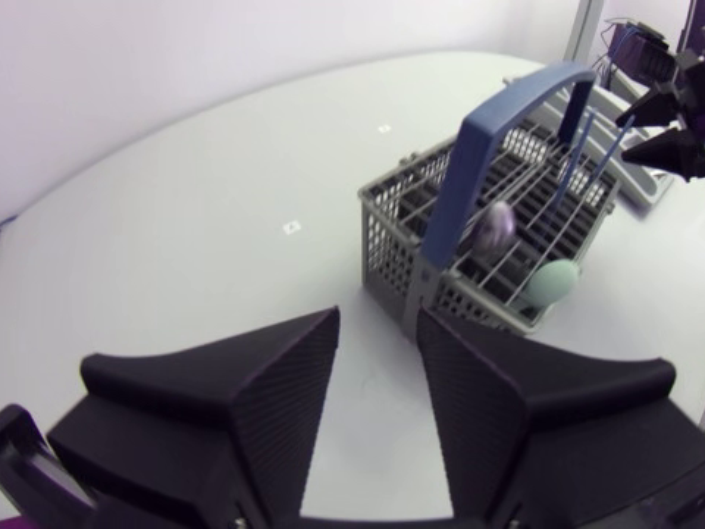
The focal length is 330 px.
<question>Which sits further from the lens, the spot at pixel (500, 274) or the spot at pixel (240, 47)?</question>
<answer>the spot at pixel (240, 47)</answer>
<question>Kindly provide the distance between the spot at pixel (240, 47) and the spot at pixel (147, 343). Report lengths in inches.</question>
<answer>20.6 inches</answer>
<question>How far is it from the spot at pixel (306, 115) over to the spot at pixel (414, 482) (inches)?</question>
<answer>20.6 inches</answer>
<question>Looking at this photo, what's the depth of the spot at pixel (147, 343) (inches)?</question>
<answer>11.2 inches</answer>
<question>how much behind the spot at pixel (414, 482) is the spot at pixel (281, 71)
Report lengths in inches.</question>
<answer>14.5 inches</answer>
